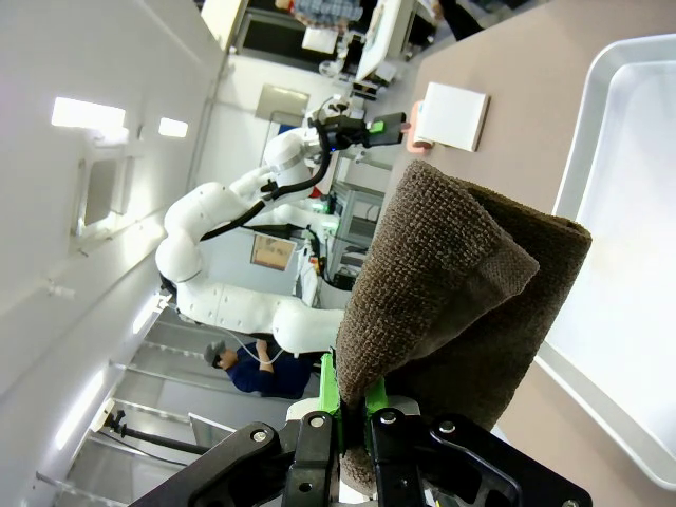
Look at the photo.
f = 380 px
Is the point at x=77, y=240 in excess of 1m from the lens? Format: JSON
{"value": true}

Between the point at x=282, y=117 and the point at x=77, y=240, how far is it? Answer in m. Format: JSON
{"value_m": 3.88}

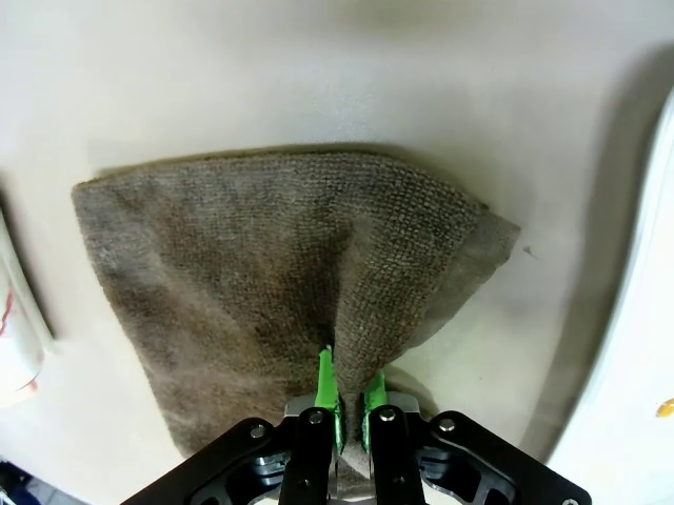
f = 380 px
Is the point at x=354, y=189 in excess of 0.2m from the lens? Format: JSON
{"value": false}

Between the point at x=595, y=480 and the point at x=530, y=275, how far is it? Answer in m. Format: JSON
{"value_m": 0.18}

